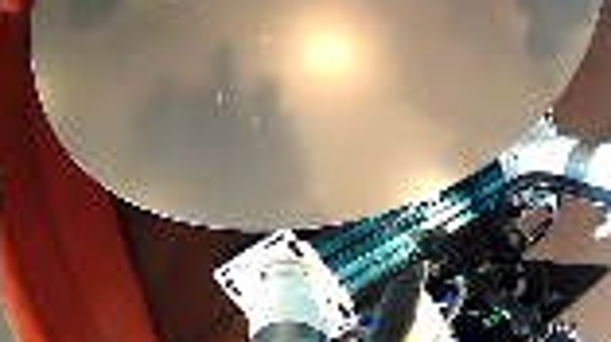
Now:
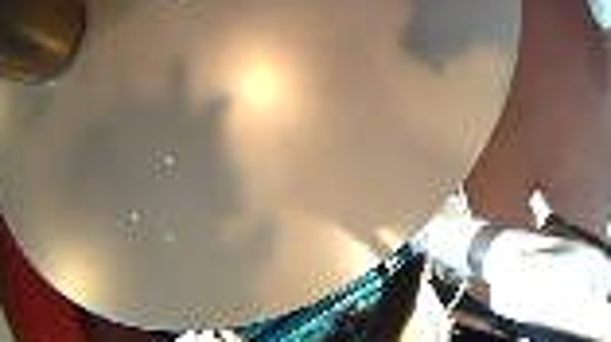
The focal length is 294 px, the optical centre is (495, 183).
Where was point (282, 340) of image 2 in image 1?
[361, 257]
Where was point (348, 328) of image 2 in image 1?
[435, 247]
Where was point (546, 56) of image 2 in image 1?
out of view
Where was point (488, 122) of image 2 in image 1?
[580, 42]
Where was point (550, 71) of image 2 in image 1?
out of view
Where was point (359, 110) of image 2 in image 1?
[462, 11]
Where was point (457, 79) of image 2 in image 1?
out of view
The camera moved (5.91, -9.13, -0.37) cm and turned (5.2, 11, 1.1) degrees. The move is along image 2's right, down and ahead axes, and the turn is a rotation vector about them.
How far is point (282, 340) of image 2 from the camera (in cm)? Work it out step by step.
Same point in image 1: (361, 257)
Lens distortion: too large to triangulate
Depth by eye ≈ 34.6 cm
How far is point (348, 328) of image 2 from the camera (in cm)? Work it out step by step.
Same point in image 1: (435, 247)
Lens distortion: too large to triangulate
Depth by eye ≈ 42.5 cm
